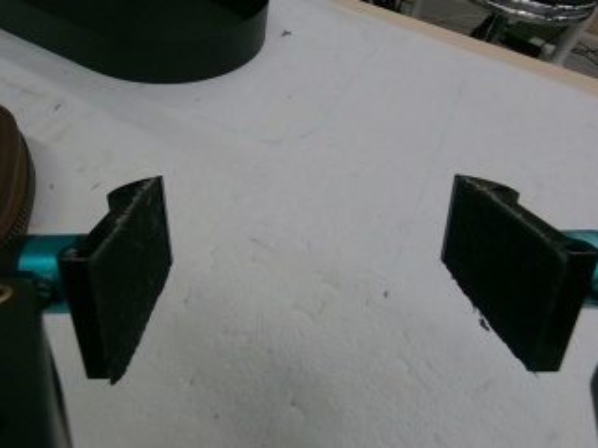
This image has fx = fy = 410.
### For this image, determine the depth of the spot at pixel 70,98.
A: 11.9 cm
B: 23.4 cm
B

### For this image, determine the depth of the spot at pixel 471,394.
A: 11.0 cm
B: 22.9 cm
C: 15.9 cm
C

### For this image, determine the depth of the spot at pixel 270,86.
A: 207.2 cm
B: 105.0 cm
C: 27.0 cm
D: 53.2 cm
C

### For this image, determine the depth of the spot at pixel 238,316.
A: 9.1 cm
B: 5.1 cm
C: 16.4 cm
C

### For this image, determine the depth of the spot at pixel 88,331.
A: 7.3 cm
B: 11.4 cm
A

